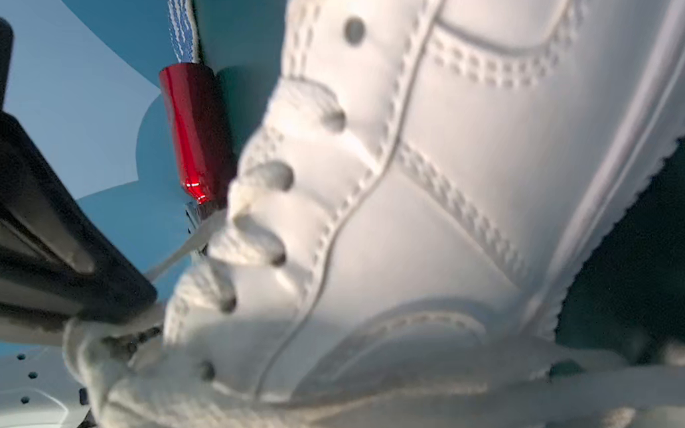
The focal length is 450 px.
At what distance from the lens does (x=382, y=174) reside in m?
0.072

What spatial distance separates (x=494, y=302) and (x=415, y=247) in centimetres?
2.0

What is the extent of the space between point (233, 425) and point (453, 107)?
63 mm

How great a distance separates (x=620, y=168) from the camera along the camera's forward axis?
0.249ft

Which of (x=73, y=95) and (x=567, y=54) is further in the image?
(x=73, y=95)

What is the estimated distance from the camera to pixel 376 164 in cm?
7.2

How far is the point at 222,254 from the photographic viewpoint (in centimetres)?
8.7

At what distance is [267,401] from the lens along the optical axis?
8.4 cm

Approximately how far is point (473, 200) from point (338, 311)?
1.18 inches

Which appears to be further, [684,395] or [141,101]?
[141,101]

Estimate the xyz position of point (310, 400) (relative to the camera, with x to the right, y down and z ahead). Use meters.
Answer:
(-0.005, 0.032, 0.082)

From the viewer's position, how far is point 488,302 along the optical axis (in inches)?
3.14

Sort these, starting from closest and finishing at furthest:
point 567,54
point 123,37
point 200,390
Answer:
point 567,54 → point 200,390 → point 123,37

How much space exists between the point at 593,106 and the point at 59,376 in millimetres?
459

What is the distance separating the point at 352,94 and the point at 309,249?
0.084 feet

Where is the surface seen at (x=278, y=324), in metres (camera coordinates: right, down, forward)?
(-0.011, 0.019, 0.084)

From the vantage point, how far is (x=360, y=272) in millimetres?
78

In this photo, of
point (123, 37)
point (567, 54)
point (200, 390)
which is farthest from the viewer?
point (123, 37)

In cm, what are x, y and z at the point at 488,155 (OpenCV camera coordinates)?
(2.4, -0.9, 6.9)

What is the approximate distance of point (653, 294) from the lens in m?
0.097

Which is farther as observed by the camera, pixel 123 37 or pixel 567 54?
pixel 123 37

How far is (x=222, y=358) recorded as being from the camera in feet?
0.286
